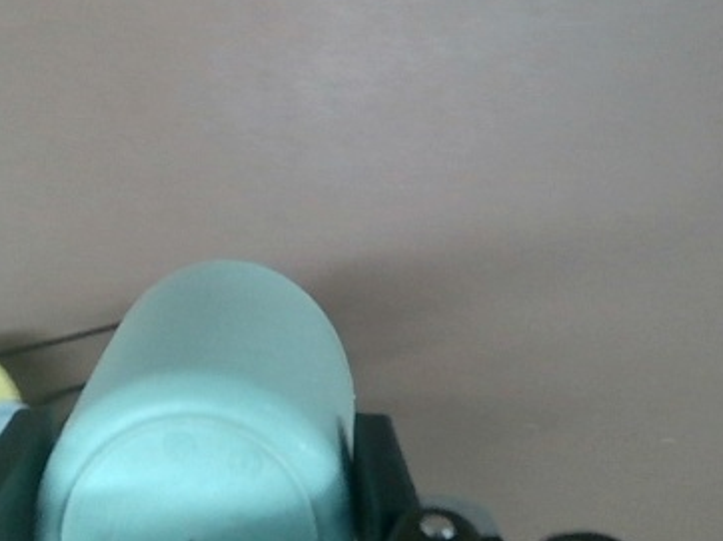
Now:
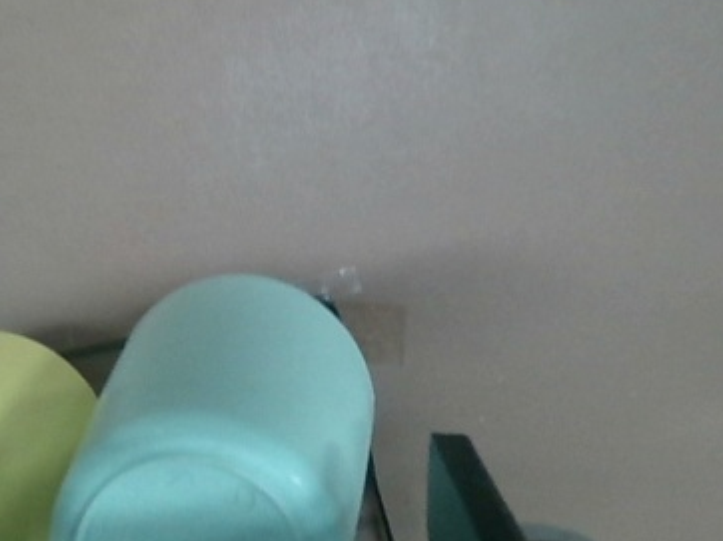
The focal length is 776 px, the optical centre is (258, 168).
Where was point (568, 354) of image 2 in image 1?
[368, 341]
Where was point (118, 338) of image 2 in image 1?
[57, 338]
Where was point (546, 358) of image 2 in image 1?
[352, 344]
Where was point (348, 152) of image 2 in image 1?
[203, 203]
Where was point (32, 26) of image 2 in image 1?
out of view
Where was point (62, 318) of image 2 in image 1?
[20, 326]
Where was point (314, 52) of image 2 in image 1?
[175, 134]
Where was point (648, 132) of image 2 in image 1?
[419, 177]
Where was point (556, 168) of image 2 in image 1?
[352, 207]
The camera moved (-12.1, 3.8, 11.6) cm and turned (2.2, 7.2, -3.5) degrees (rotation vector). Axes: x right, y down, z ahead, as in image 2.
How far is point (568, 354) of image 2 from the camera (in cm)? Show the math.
Match in image 1: (368, 341)
Lens distortion: small
Without the rotation = (368, 341) rotated by (-2.2, -7.2, 3.5) degrees = (259, 374)
Shift in x = 259 - 568 = -309 px
Pixels from centre = 259 - 258 = 1 px
Depth = (focal length · move right - pixels from centre · move ahead) / shift = (776 · (-12.1) - 1 · 11.6) / (-309) = (-9389.6 - 11.6) / (-309) = -9401.2 / (-309) = 30.4 cm
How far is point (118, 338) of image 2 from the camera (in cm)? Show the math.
Match in image 1: (57, 338)
Lens distortion: small
Without the rotation = (57, 338) rotated by (-2.2, -7.2, 3.5) degrees = (-65, 361)
Shift in x = -65 - 118 = -183 px
Pixels from centre = -65 - 258 = -323 px
Depth = (focal length · move right - pixels from centre · move ahead) / shift = (776 · (-12.1) - (-323) · 11.6) / (-183) = (-9389.6 - (-3746.8)) / (-183) = -5642.8 / (-183) = 30.8 cm
